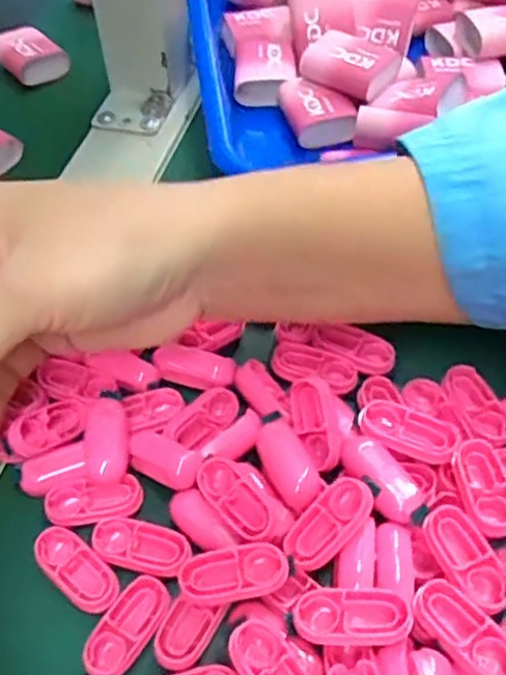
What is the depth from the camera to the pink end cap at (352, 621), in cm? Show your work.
Edge pixels: (291, 617), (412, 617)
True size across the view ≈ 3.6 cm
Size in the image = 412 - 291 = 121 px
Focal length ≈ 690 px
Distance = focal length × true size / size in the image = 690 × 3.6 / 121 = 20.5 cm
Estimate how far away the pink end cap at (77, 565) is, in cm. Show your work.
Edge pixels: (40, 534), (111, 605)
True size across the view ≈ 3.4 cm
Size in the image = √((111 - 40)² + (605 - 534)²) = 100 px
Distance = focal length × true size / size in the image = 690 × 3.4 / 100 = 23.5 cm
